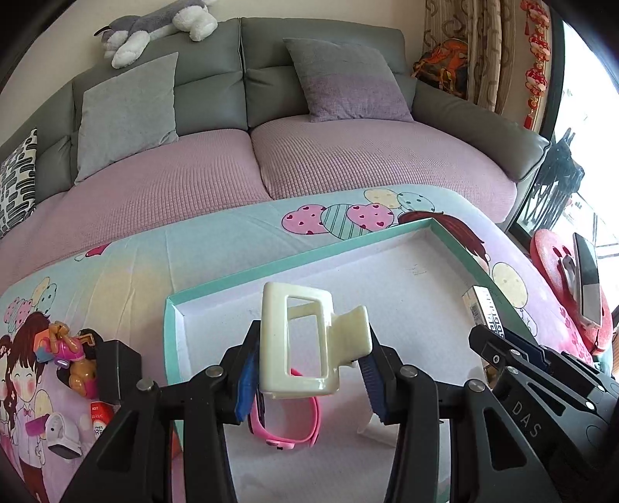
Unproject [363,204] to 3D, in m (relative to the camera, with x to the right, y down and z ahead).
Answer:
(0.075, -0.085, 0.312)

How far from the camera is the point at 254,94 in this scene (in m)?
0.673

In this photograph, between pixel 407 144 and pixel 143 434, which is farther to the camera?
pixel 407 144

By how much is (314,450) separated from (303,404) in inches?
1.43

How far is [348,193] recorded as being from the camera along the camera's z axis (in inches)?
13.16

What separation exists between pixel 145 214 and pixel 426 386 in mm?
429

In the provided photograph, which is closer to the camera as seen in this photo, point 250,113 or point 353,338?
point 353,338

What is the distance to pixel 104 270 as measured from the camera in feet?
0.756

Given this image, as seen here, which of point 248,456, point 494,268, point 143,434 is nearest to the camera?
point 143,434

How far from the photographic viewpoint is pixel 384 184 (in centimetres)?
41.1

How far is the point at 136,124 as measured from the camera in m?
0.475

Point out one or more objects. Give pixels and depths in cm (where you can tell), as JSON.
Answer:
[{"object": "white gadget", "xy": [62, 437]}, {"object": "sofa", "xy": [310, 163], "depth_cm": 42.5}, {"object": "small white plug", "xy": [368, 426], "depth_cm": 11.8}, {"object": "black charger", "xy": [116, 368], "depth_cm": 12.6}, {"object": "small red tube", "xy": [101, 418]}, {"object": "pink wristband", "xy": [294, 426], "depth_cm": 13.9}]

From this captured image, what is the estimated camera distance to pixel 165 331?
0.510 feet

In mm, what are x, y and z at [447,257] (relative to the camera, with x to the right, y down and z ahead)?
(158, -11, 237)

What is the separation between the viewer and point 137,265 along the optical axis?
23.8 centimetres

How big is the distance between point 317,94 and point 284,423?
786mm

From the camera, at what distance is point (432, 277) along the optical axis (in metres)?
0.227

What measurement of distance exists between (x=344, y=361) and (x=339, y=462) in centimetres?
9.6
